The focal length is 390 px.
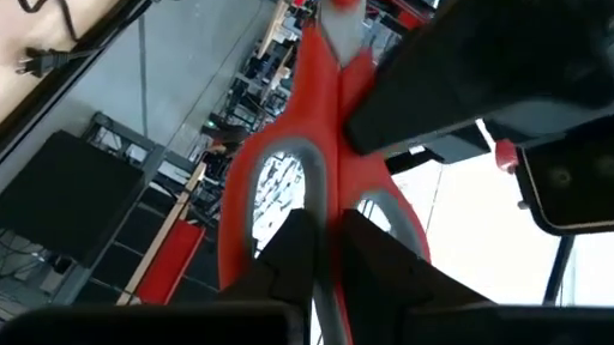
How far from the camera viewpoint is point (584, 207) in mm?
165

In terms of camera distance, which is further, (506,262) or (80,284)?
(506,262)

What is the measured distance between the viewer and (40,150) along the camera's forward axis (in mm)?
2020

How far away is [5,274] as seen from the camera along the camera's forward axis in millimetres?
2188

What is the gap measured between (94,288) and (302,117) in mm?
2645

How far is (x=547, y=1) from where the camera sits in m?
0.11

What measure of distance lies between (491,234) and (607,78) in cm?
324.5

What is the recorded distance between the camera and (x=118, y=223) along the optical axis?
6.809 feet

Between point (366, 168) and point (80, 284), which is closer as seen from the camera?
point (366, 168)

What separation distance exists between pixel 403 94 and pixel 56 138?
7.967 feet

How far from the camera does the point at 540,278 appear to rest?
271.3 centimetres

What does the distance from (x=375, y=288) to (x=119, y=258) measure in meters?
2.64

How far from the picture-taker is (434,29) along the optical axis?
4.44 inches

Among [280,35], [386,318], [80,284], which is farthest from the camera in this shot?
[280,35]

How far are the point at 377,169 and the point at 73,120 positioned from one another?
2632 mm

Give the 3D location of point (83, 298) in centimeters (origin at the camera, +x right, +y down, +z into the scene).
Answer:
(-134.5, 76.0, 225.8)

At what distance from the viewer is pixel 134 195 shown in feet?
7.07

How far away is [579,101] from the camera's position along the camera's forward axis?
4.58 inches

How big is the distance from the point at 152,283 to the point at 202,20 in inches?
97.97

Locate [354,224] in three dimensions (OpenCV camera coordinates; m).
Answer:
(0.011, 0.012, 0.092)

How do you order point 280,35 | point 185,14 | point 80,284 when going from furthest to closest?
point 185,14, point 280,35, point 80,284

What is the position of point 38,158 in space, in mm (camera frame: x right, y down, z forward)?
(-1459, -74, 2002)
